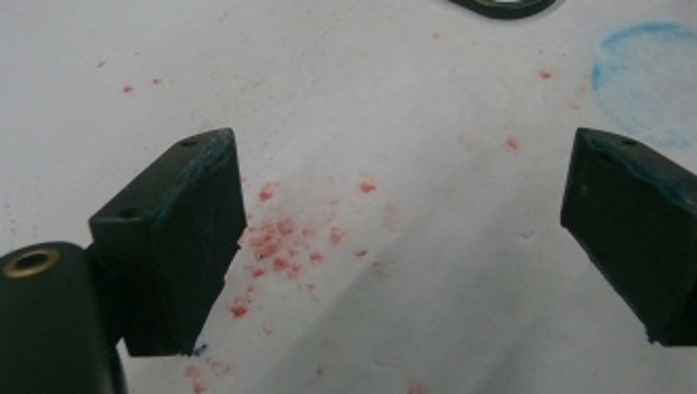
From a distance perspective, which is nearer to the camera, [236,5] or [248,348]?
[248,348]

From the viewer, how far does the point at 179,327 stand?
7.9cm

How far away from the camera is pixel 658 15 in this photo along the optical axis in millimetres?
142

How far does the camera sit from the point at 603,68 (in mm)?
138

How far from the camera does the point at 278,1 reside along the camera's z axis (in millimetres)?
188

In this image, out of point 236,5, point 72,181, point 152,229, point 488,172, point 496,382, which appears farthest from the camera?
point 236,5

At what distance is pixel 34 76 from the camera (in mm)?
198

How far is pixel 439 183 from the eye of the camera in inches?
5.20

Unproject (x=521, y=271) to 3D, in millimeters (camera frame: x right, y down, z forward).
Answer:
(45, 19, 115)

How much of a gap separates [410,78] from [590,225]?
0.278ft

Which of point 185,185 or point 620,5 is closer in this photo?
point 185,185

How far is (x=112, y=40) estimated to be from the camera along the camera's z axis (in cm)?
19.9

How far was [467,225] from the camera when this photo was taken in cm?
12.4

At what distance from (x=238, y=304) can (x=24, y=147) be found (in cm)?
11.6

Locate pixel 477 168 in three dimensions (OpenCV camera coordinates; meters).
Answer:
(0.038, -0.008, 0.131)

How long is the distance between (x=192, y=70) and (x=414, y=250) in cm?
11.5

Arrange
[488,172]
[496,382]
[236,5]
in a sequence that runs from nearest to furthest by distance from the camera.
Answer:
[496,382], [488,172], [236,5]

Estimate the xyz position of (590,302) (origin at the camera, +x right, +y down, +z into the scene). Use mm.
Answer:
(59, 26, 108)

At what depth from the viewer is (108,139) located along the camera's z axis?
17.1cm

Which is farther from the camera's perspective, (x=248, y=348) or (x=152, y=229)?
(x=248, y=348)

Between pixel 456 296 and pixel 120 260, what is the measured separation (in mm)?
78

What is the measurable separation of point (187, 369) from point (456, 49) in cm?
12.9

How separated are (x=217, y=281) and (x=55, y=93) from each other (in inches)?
5.76
